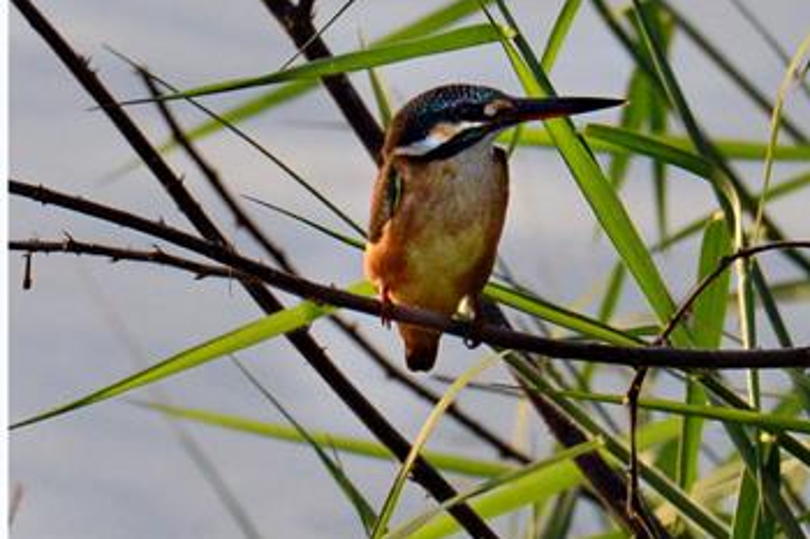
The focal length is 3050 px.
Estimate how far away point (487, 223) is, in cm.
96.9
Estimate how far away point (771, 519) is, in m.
0.897
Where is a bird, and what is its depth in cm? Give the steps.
Location: (445, 200)
Edge pixels: (406, 362), (489, 86)
Apparent size = sqrt((489 - 406)^2 + (362 - 86)^2) = 288 px
Actual size ≈ 9.3 cm
Distance from the camera = focal length * actual size / apparent size = 3050 * 9.3 / 288 = 98.5 cm
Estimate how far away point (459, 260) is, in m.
0.965
